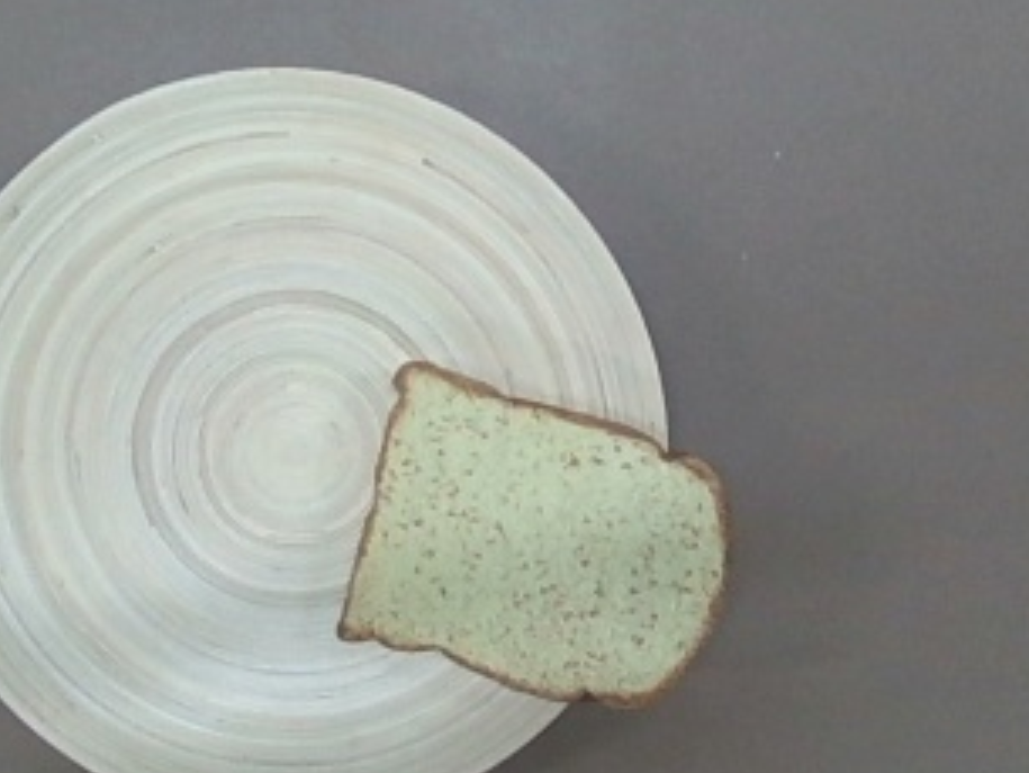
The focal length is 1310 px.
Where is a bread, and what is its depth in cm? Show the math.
Location: (544, 548)
Opposite edges: (376, 498), (719, 598)
Apparent span = √((719 - 376)² + (598 - 498)²) = 357 px
Real span ≈ 13.8 cm
Depth = focal length · real span / apparent span = 1310 · 13.8 / 357 = 50.6 cm
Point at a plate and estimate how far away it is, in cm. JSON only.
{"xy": [170, 329], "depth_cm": 52.7}
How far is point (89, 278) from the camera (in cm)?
51.5
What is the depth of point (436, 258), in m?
0.516
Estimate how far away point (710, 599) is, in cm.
48.7
